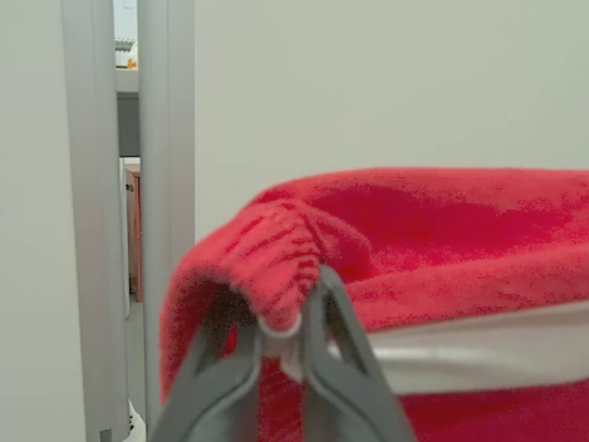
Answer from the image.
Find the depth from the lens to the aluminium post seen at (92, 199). About 41 cm
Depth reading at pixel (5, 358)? About 40 cm
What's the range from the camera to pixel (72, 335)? About 42 cm
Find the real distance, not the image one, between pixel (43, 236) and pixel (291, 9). About 24 cm
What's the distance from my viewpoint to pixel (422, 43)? About 51 cm
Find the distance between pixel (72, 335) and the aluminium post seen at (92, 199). About 10 cm
